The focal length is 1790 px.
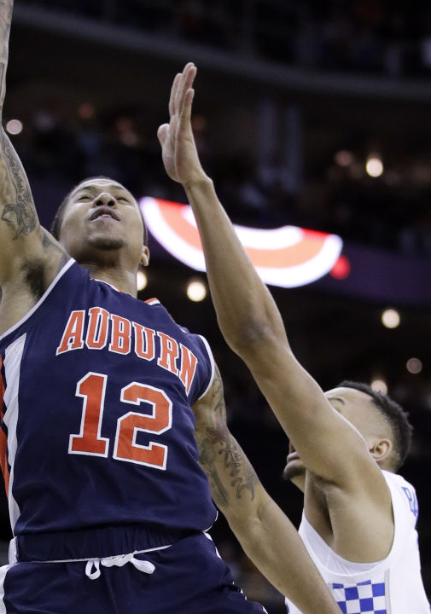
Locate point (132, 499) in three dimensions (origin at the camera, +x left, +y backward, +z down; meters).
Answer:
(0.23, -4.97, 0.54)

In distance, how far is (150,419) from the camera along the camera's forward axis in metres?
5.05

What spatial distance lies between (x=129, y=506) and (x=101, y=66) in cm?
2323

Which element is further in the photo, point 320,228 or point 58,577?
point 320,228

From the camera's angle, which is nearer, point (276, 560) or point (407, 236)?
point (276, 560)

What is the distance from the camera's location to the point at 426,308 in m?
28.3

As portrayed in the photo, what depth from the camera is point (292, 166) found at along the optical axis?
2940 cm

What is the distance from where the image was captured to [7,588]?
16.3ft

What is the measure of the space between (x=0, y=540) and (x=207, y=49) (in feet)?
26.9

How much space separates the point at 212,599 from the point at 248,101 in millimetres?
24795

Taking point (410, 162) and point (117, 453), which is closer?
point (117, 453)

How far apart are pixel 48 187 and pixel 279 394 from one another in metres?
19.0

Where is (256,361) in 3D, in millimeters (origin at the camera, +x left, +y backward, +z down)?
(-120, -5273, 159)

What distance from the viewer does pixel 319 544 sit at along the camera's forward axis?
5.69 m

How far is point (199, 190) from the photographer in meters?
5.34

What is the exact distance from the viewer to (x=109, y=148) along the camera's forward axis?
25301mm

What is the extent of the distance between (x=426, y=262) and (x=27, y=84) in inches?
268

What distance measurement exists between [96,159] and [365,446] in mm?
19812

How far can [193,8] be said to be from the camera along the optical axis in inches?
1103

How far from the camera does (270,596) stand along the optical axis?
21.4m

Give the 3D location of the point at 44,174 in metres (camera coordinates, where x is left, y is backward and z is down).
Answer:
(2.30, -24.41, -1.78)
